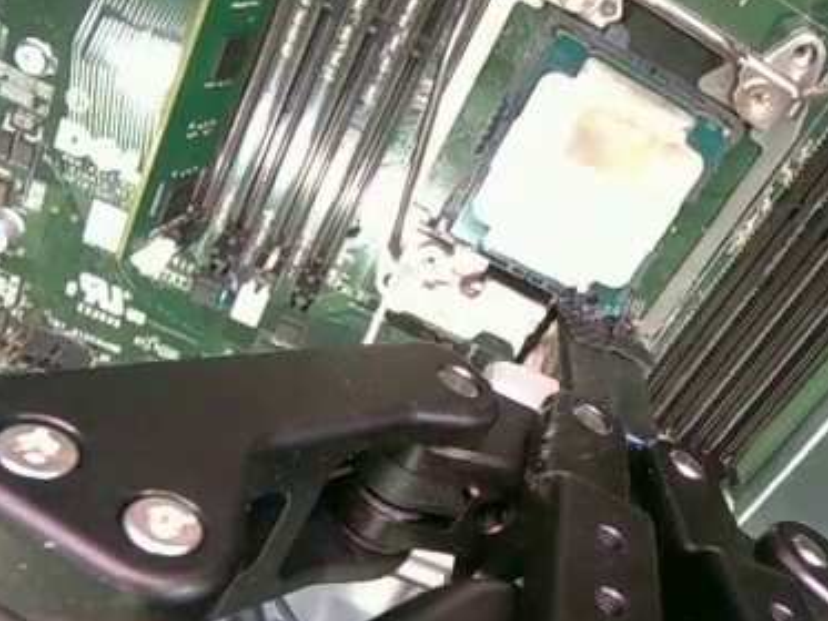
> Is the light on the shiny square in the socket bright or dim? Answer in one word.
Bright
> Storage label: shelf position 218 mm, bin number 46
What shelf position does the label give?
218 mm
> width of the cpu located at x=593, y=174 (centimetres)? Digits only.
4.3
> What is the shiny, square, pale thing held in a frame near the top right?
A computer processor
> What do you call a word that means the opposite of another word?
An antonym
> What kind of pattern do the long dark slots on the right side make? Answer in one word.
Stripes
